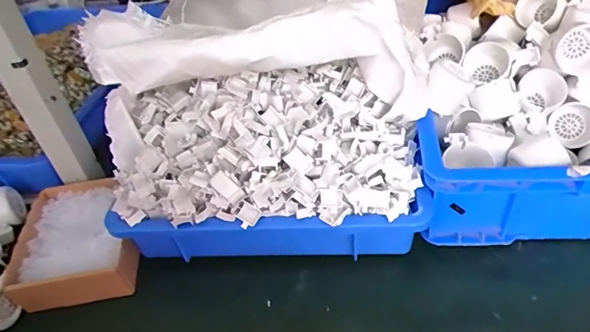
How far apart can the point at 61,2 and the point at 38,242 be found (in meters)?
0.79

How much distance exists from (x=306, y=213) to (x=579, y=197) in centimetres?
28.8

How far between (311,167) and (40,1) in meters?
1.05

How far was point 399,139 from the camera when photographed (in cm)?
52.5

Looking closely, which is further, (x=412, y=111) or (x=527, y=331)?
(x=412, y=111)

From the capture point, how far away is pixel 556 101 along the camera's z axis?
57.6 cm

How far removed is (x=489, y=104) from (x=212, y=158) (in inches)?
14.61

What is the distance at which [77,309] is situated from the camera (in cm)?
52.3

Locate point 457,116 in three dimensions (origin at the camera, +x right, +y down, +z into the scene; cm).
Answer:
(21.0, -6.4, 56.3)

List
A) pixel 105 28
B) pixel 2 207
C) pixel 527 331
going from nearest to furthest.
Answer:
1. pixel 527 331
2. pixel 105 28
3. pixel 2 207

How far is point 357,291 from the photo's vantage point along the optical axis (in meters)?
0.49

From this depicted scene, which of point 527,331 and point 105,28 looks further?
point 105,28

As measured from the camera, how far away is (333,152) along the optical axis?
490 millimetres

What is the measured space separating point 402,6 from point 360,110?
0.19m

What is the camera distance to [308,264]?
0.53m

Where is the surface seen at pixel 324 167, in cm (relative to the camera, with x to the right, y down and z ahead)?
(3.2, 0.2, 47.8)

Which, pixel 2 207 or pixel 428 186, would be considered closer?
pixel 428 186

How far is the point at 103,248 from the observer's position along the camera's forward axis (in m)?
0.53

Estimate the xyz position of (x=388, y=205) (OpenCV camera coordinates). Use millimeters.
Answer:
(102, 43, 472)

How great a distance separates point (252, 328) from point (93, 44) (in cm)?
35.2

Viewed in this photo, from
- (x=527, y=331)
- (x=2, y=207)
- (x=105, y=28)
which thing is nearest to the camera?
(x=527, y=331)

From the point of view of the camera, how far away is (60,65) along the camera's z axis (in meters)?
0.85

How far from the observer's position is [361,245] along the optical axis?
50.4cm
